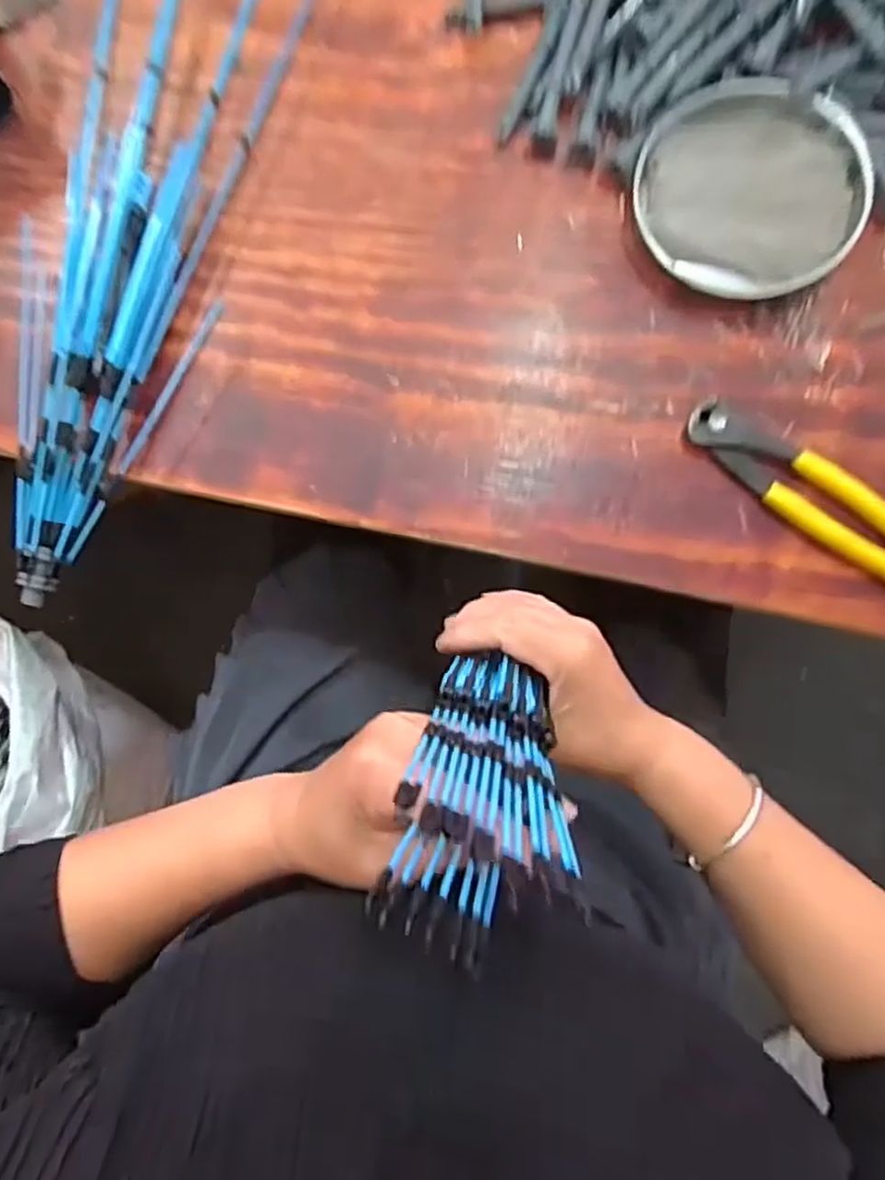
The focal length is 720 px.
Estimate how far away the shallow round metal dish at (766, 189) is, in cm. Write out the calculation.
Edges: (630, 189), (874, 189)
Actual size ~ 15.0 cm
Size in the image = 874 - 630 = 244 px
Distance from the camera = focal length * actual size / size in the image = 720 * 15.0 / 244 = 44.3 cm
